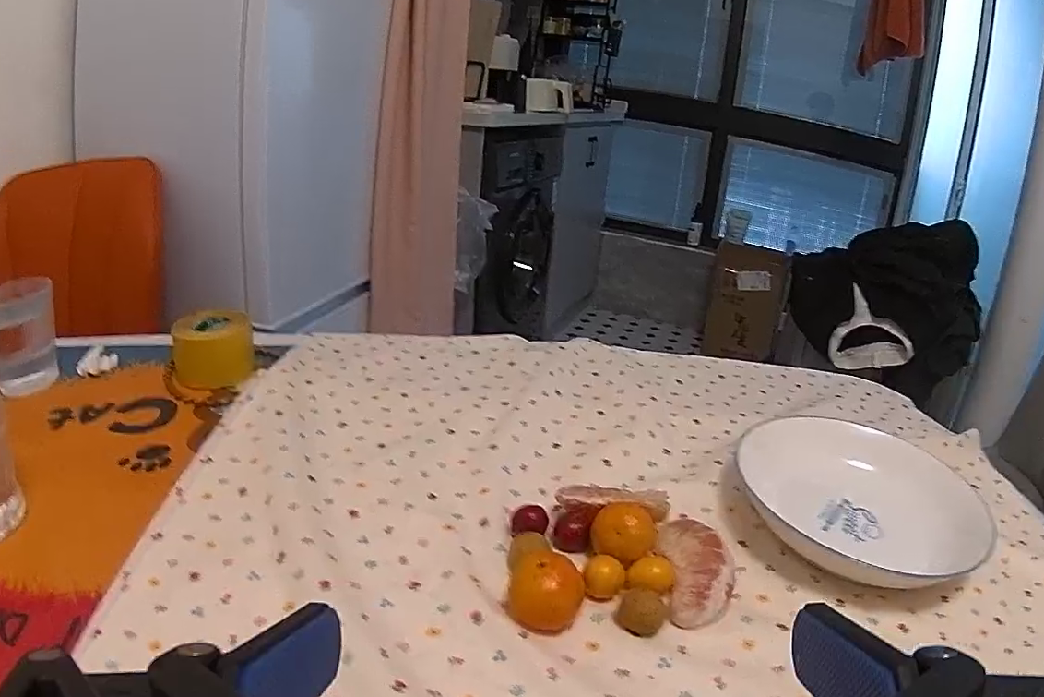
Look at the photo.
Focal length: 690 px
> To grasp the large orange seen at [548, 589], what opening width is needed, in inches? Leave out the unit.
1.6
